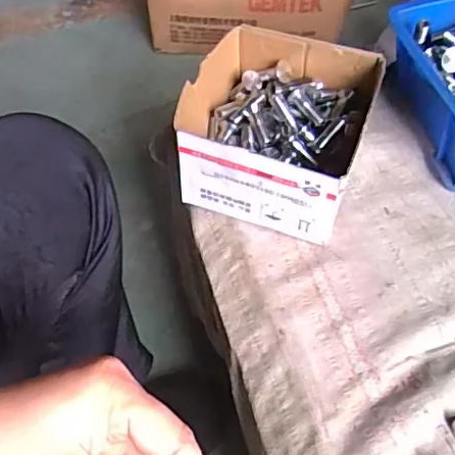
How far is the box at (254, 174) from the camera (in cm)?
47.4
